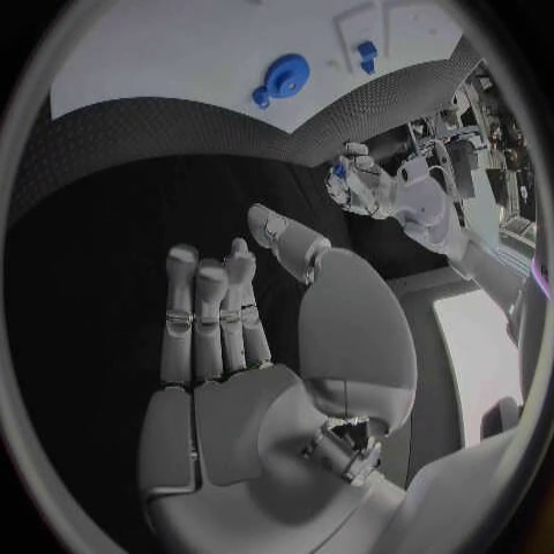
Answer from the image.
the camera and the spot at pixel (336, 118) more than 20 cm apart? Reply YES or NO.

YES.

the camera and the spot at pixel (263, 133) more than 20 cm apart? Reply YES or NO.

YES.

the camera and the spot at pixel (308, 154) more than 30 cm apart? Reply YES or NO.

YES.

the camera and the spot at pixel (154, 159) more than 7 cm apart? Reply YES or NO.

YES.

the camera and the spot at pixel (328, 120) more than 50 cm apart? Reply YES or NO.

NO.

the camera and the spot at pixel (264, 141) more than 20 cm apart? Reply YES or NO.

YES.

